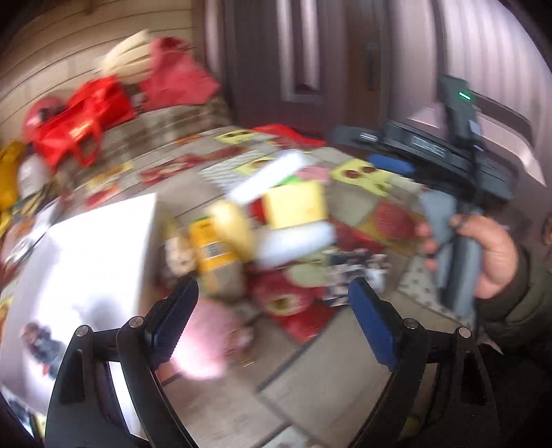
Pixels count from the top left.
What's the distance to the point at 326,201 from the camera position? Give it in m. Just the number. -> 0.314
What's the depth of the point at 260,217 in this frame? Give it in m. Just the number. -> 0.269
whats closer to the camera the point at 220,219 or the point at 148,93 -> point at 220,219
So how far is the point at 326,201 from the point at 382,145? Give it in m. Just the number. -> 0.185
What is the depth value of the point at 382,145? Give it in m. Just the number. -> 0.131
